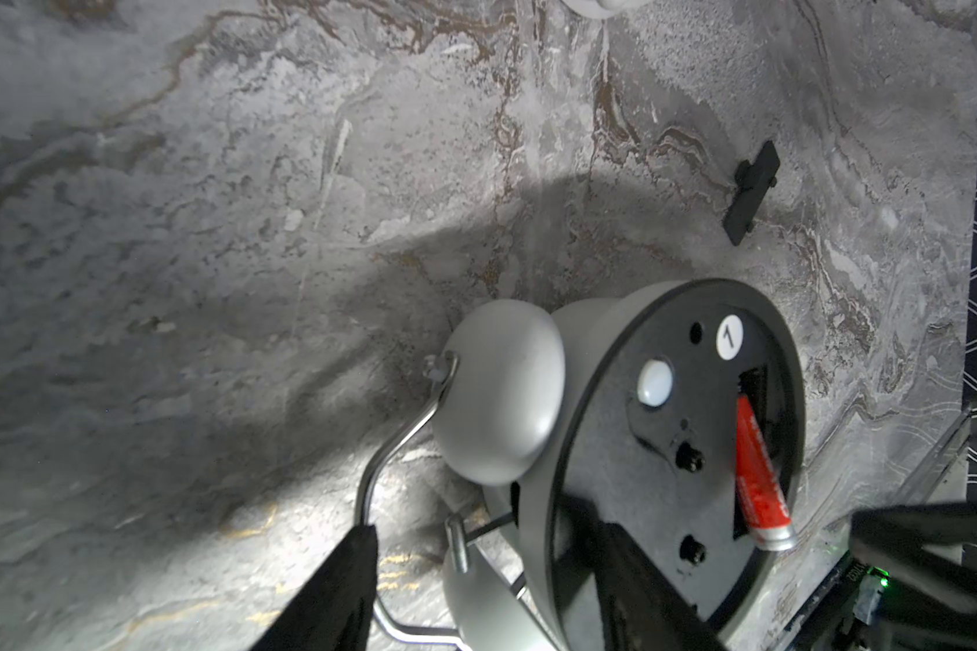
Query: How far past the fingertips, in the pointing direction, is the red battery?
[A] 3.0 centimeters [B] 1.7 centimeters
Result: A
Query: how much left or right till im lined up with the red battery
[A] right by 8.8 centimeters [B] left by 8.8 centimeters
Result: A
